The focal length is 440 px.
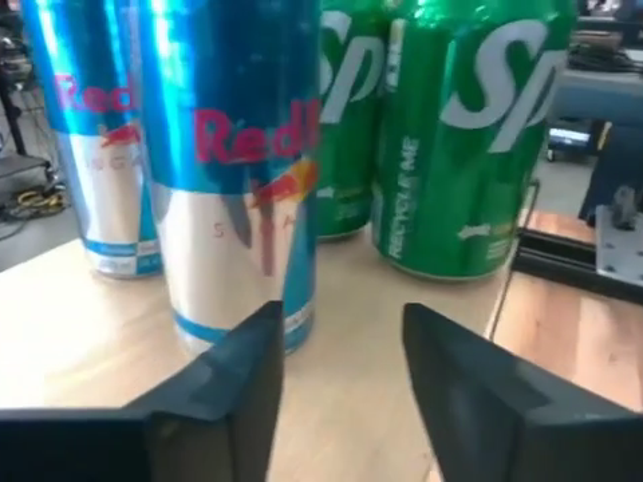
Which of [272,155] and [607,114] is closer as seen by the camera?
[272,155]

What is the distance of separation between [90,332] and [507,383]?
14.7 centimetres

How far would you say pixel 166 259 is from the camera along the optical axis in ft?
0.448

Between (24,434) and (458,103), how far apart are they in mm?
152

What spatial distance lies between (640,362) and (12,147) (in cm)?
352.6

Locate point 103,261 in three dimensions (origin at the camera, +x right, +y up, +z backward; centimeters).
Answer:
(-9.5, -0.9, -18.4)

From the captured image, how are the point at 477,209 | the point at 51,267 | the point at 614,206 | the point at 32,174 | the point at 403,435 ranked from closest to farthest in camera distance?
the point at 403,435
the point at 477,209
the point at 51,267
the point at 614,206
the point at 32,174

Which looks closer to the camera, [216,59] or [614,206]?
[216,59]

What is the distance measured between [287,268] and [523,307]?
1.175 ft

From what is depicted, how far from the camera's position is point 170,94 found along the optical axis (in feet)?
0.349

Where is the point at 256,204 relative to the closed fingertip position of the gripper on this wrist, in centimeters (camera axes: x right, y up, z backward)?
(-2.4, 3.0, -1.2)

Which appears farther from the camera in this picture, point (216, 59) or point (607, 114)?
point (607, 114)

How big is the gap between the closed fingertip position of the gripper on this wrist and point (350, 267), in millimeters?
94

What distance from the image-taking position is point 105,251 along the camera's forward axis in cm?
18.2

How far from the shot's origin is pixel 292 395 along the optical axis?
138 millimetres

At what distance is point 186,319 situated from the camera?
14.2cm

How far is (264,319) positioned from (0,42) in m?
3.290

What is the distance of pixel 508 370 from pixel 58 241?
247.7cm

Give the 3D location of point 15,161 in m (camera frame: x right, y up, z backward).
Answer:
(-1.958, 0.510, -2.682)

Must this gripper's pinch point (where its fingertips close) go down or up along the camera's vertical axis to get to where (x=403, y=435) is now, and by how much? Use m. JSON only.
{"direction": "down", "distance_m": 0.037}

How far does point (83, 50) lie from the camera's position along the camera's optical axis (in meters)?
0.141

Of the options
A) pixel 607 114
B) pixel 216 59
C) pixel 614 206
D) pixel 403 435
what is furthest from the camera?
pixel 607 114

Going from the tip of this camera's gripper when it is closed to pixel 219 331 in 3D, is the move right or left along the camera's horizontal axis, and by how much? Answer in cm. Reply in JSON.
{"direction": "left", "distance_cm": 3.9}

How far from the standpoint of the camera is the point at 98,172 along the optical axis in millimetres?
164

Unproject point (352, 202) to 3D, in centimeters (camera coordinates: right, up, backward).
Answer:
(1.5, 1.8, -20.8)

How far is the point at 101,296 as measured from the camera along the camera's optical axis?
0.580 ft

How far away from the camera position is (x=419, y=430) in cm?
12.9
